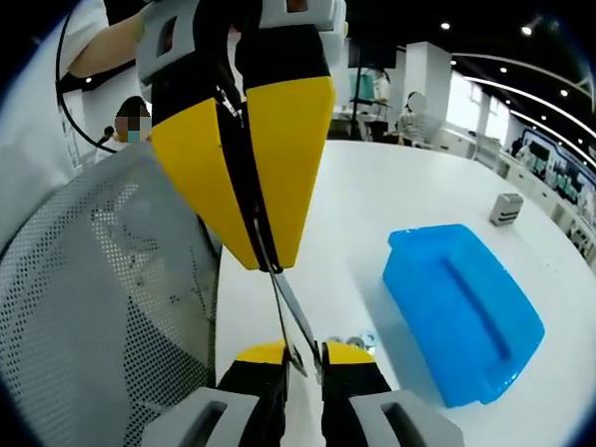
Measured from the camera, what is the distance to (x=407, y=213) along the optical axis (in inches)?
12.14

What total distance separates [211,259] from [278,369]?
17.9 cm

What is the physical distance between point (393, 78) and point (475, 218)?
4661 mm

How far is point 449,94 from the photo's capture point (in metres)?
2.707

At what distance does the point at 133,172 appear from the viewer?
0.153 metres

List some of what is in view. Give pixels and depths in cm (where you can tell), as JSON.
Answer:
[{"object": "blue container", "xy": [462, 304], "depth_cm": 15.9}, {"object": "thin metal tweezers", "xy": [292, 303]}]

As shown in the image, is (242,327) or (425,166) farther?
(425,166)

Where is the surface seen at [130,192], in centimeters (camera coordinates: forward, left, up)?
(14.7, 15.3, 3.2)

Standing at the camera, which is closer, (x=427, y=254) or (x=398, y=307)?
(x=398, y=307)

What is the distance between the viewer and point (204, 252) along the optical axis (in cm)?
21.5

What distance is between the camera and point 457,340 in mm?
92

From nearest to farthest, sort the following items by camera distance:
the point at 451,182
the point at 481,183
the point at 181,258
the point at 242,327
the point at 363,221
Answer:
the point at 242,327
the point at 181,258
the point at 363,221
the point at 451,182
the point at 481,183

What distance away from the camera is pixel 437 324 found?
11.4 centimetres

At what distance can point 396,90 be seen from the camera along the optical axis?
11.441ft

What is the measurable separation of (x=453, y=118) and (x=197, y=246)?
565.6 centimetres

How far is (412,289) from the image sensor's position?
0.483 ft

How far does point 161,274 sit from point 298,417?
0.158 m

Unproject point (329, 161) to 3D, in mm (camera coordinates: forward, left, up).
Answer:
(497, -77, 153)
